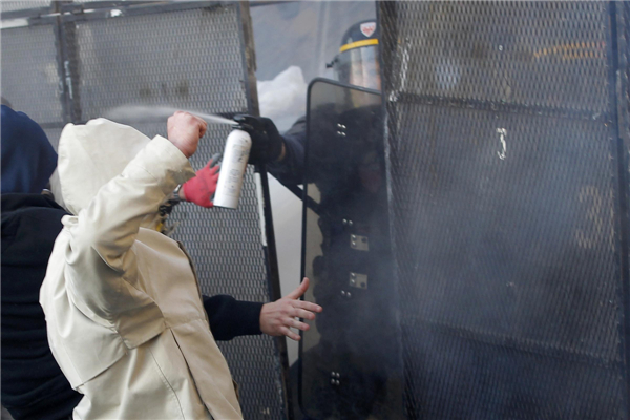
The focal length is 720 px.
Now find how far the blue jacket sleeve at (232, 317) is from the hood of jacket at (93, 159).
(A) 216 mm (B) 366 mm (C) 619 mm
(C)

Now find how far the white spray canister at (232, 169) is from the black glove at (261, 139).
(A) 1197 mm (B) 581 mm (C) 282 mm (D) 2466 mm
(C)

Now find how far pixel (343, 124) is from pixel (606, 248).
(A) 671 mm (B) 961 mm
(B)

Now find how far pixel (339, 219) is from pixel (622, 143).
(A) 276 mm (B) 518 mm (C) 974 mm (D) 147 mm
(C)

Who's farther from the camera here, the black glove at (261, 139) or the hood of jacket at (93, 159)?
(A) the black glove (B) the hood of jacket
(A)

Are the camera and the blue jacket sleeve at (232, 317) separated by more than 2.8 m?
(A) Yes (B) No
(B)

